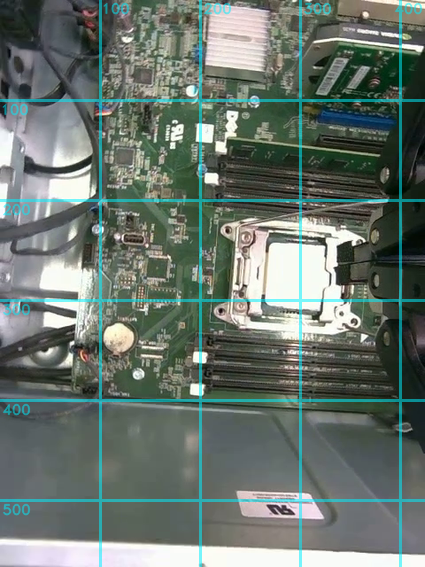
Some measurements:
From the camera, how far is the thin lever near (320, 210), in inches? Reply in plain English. The thin lever near (320, 210) lies at roughly 9.8 inches from the camera.
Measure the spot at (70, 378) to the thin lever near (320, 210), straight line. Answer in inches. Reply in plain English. As the crow flies, the spot at (70, 378) to the thin lever near (320, 210) is 8.5 inches.
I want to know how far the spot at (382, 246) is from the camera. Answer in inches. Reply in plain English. Seen from the camera, the spot at (382, 246) lies at a depth of 4.3 inches.
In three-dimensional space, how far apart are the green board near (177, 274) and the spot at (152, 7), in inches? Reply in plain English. The distance from the green board near (177, 274) to the spot at (152, 7) is 7.6 inches.
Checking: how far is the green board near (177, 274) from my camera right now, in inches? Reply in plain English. From the lens, the green board near (177, 274) is about 9.6 inches away.
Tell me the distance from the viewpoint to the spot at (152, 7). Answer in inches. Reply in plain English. The depth at the spot at (152, 7) is 9.8 inches.
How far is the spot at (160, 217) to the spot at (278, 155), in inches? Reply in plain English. distance from the spot at (160, 217) to the spot at (278, 155) is roughly 3.5 inches
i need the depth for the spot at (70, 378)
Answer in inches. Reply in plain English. The distance from the camera to the spot at (70, 378) is 9.9 inches.
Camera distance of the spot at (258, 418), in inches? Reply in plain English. In camera coordinates, the spot at (258, 418) has a depth of 9.0 inches.
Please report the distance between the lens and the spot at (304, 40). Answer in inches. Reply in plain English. The camera sees the spot at (304, 40) at a depth of 10.0 inches.
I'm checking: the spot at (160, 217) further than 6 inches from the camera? Yes.
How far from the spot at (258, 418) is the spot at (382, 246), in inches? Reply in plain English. Straight-line distance, the spot at (382, 246) to the spot at (258, 418): 6.2 inches.
